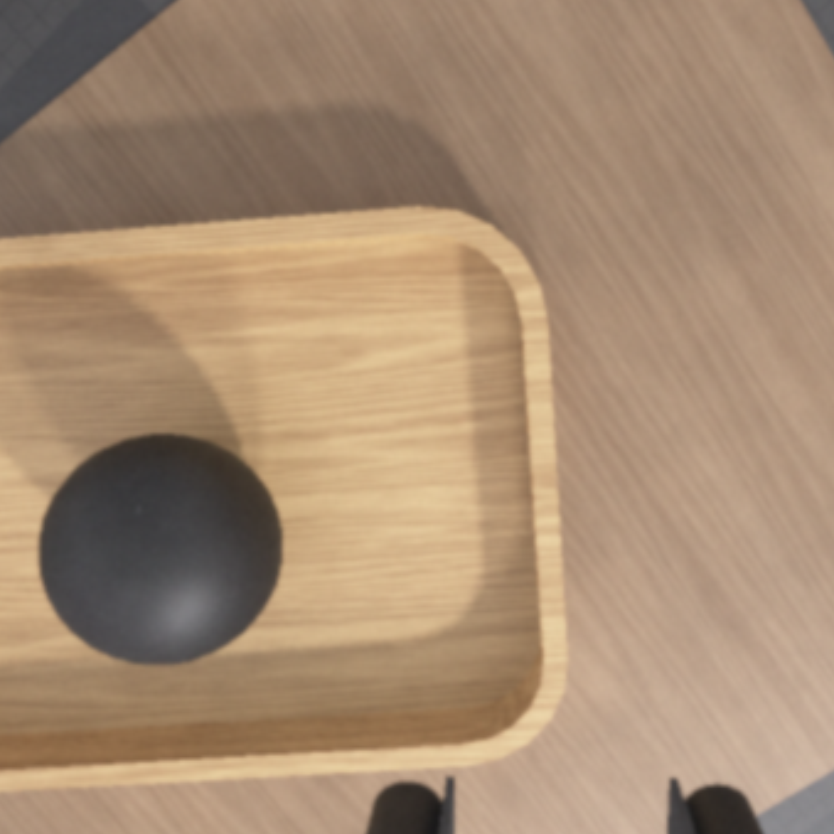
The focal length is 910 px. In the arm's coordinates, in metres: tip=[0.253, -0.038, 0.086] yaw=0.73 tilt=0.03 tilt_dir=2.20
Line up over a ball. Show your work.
Ball: pixel (161, 549)
Spot straight below the gripper: (532, 541)
Offset right in the image ≈ -0.097 m
Offset up in the image ≈ 0.017 m
Image right, in the arm's axes = (cos(yaw), sin(yaw)) = (cos(0.73), sin(0.73)) = (0.745, 0.667)
Image up, in the arm's axes = (-sin(yaw), cos(yaw)) = (-0.667, 0.745)
Move = offset right × image right + offset up × image up = -0.097 × (0.745, 0.667) + 0.017 × (-0.667, 0.745) = (-0.084, -0.052) m
Target = tip + move = (0.253, -0.038) + (-0.084, -0.052) = (0.169, -0.090) m
Distance to move = √((-0.084)² + (-0.052)²) = 0.099 m
Lined up before moving (within 0.02 m)? 0.099 ≥ 0.02, so no
